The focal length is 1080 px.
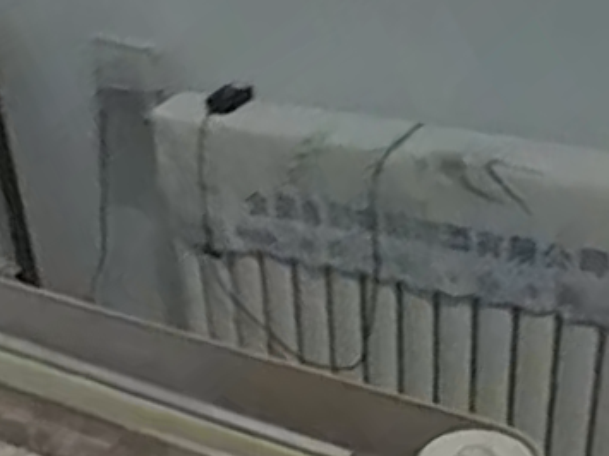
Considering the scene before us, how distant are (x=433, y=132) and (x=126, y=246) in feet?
2.218

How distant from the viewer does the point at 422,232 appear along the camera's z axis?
1537 millimetres

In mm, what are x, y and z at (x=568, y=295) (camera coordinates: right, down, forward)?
(346, 91, 1458)

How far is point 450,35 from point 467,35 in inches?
1.00

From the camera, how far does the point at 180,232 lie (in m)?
1.834

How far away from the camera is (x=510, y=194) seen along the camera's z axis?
1427 mm

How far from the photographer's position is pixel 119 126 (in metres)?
1.829

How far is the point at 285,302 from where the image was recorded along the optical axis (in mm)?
1759

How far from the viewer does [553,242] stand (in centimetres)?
141.1

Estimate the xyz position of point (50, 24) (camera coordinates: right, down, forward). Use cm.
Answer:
(-42.8, -34.0, 184.4)

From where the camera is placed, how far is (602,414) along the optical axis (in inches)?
61.77

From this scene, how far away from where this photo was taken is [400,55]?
1.472m

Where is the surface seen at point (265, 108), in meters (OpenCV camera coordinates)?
(-0.060, -0.172, 1.617)

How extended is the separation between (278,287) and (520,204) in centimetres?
47.7

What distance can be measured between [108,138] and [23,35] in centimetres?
24.5

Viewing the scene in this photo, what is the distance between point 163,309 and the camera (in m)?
1.928

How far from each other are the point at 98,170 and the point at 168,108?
0.244 metres
